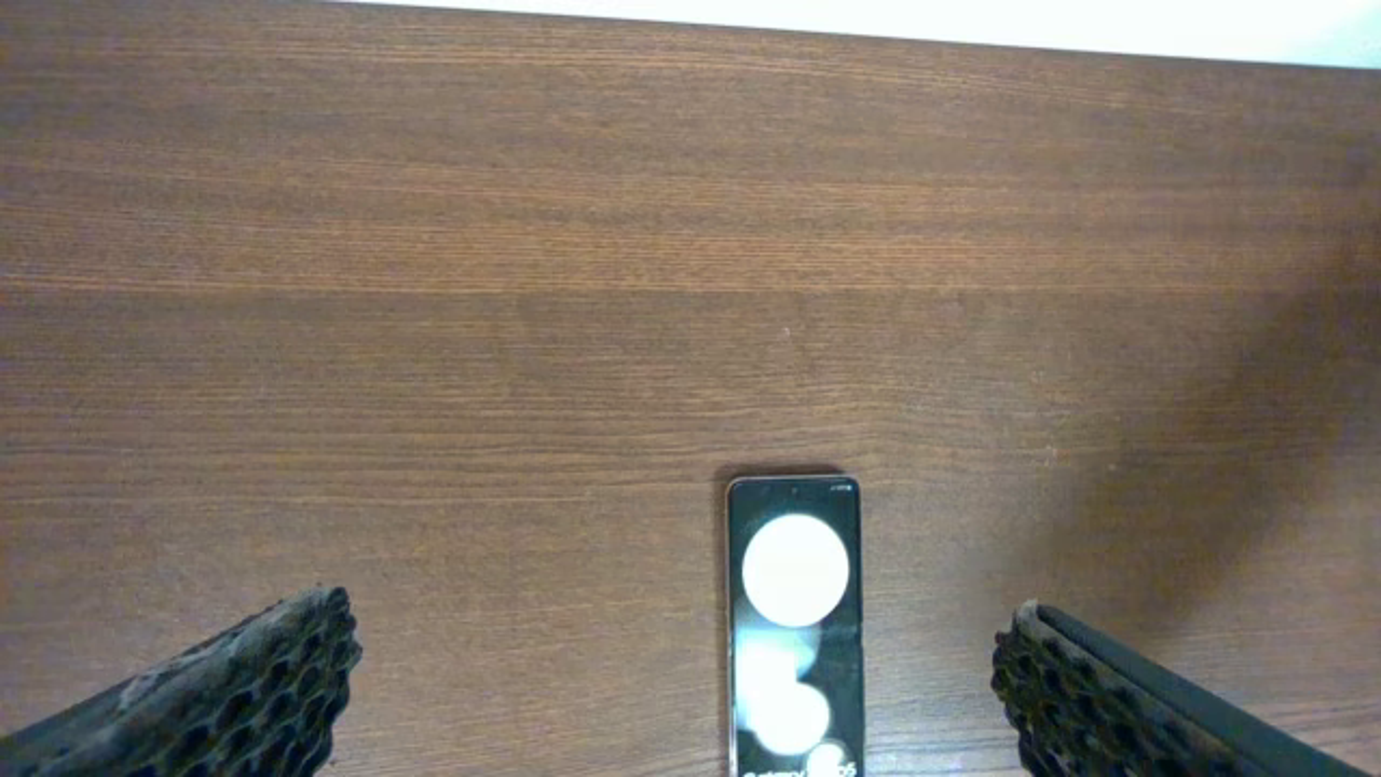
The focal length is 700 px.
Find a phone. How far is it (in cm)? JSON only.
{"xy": [792, 536], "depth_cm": 36.4}
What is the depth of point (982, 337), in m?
0.397
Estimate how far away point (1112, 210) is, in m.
0.418
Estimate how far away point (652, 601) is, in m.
0.355
